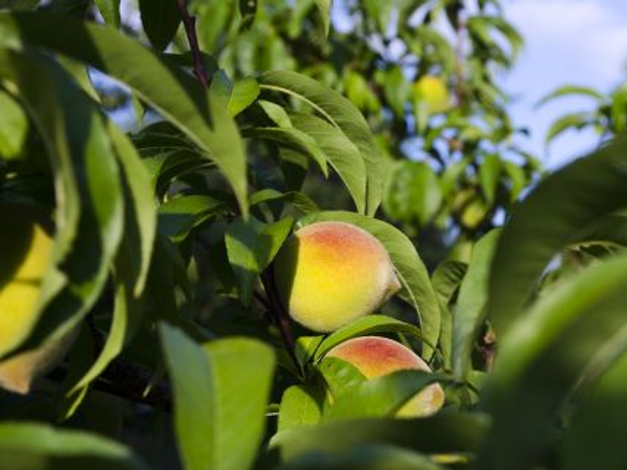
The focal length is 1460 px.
camera range to the ripe peach seen at <334, 275>:
31.7 in
camera range to the green leaf seen at <127, 259>:
23.5 in
camera range to the surface at <502, 316>:
21.9 in
camera range to the surface at <516, 253>:
21.3 in
